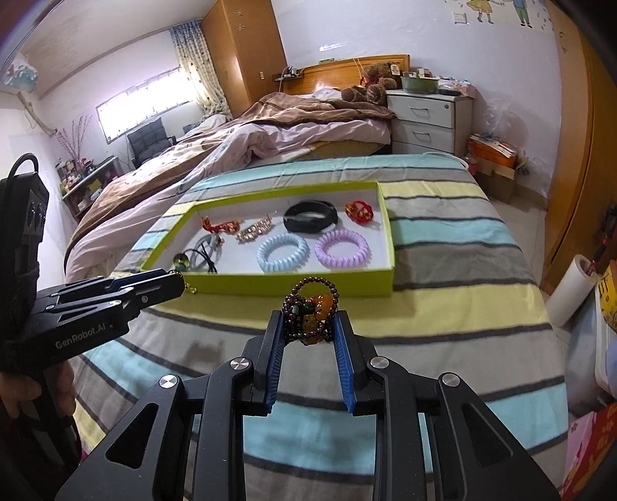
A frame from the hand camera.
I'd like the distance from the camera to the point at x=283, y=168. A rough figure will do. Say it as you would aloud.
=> forty-five centimetres
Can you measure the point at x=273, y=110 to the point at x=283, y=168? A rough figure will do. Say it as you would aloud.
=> one hundred sixty-seven centimetres
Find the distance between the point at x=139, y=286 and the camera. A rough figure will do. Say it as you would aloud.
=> fourteen centimetres
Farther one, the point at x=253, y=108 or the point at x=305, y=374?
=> the point at x=253, y=108
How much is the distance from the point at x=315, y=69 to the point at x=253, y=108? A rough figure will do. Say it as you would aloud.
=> seventy centimetres
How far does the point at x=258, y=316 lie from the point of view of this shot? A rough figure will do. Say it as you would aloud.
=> twenty centimetres
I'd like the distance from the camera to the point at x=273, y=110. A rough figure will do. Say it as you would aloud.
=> one hundred seventy-one centimetres
